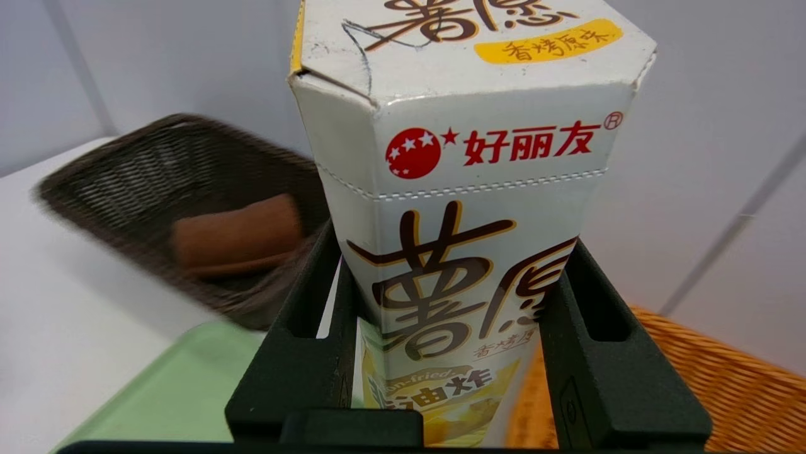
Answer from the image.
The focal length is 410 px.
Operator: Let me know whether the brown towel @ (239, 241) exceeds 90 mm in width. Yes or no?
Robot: no
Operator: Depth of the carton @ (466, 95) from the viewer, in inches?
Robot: It's about 2.4 in away.
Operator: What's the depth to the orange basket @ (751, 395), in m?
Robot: Around 0.320 m.
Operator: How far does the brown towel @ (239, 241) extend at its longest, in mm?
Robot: About 122 mm, I think.
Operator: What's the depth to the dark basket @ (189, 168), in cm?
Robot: I'd say 53.8 cm.
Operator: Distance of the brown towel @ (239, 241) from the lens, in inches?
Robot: It's 16.0 in away.
